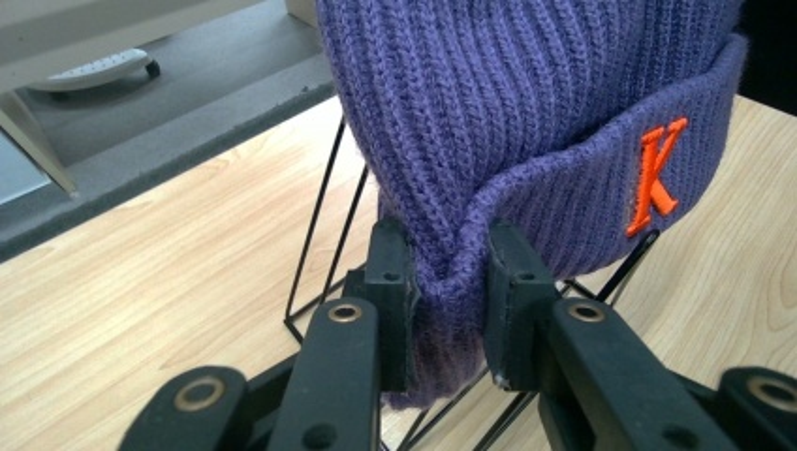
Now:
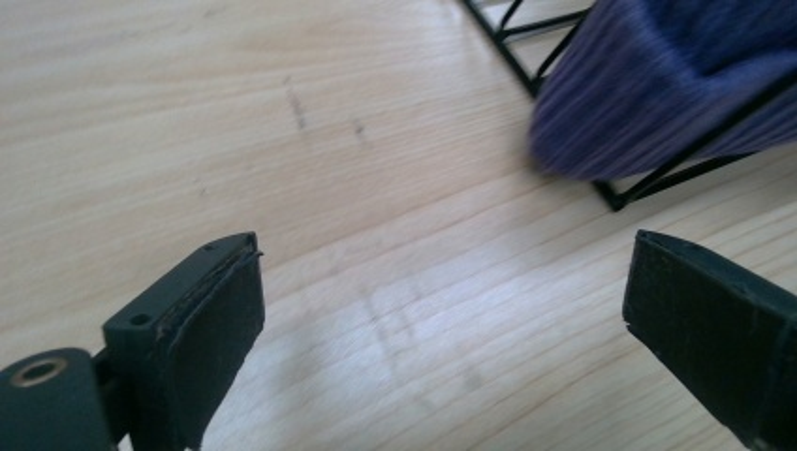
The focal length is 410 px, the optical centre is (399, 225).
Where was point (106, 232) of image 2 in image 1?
out of view
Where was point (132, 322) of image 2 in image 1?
on the gripper
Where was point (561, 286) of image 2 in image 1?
out of view
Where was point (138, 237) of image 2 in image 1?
out of view
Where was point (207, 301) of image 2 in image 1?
on the gripper
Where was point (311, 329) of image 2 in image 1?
out of view
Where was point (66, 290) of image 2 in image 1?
out of view
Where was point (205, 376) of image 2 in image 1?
on the gripper
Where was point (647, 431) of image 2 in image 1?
out of view
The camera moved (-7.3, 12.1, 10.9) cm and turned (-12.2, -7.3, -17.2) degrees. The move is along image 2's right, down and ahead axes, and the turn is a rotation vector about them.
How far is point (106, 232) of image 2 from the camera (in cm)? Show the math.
Match in image 1: out of view, so can't triangulate
Estimated depth ≈ 14.4 cm
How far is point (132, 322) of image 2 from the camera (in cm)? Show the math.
Match in image 1: it moves with the camera, so can't triangulate
Estimated depth ≈ 6.0 cm
